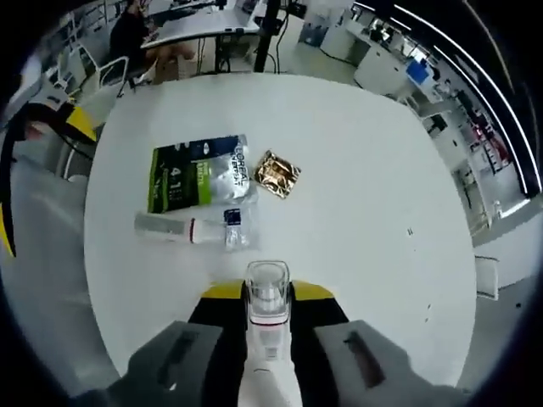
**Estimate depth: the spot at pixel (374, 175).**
About 32.3 centimeters.

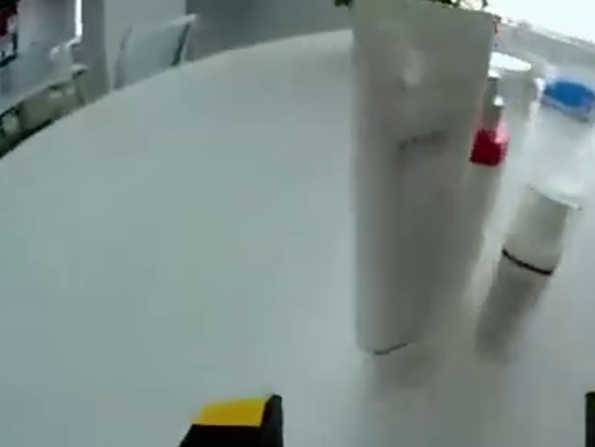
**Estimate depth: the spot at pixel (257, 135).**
About 47.7 centimeters.

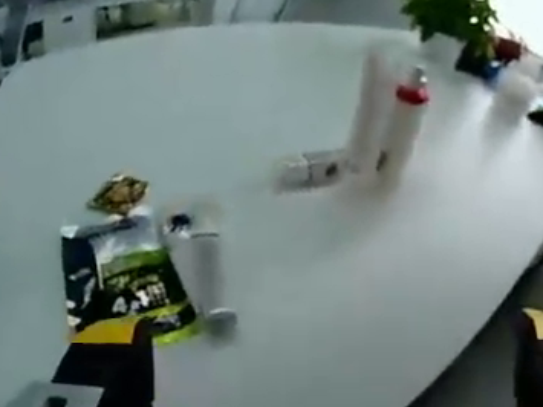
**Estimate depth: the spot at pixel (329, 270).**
About 30.3 centimeters.

